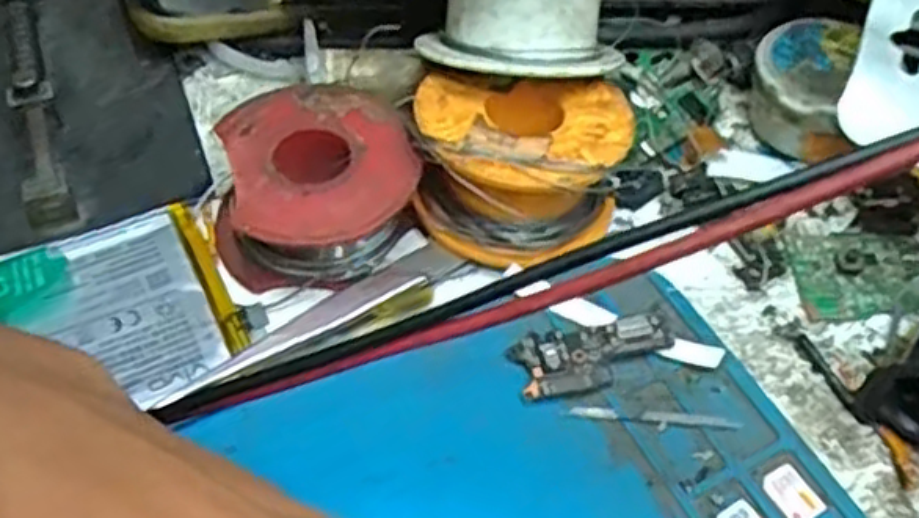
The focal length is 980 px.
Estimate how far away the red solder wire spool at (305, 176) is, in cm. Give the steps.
Endpoints: (227, 161), (422, 161)
Actual span ~ 4.8 cm
Span in pixels = 422 - 227 = 195 px
Distance from the camera = focal length * actual span / span in pixels = 980 * 4.8 / 195 = 24.1 cm
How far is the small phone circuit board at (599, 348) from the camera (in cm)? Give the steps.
Endpoints: (510, 361), (671, 333)
Actual span ~ 3.8 cm
Span in pixels = sqrt((671 - 510)**2 + (361 - 333)**2) = 163 px
Distance from the camera = focal length * actual span / span in pixels = 980 * 3.8 / 163 = 22.8 cm
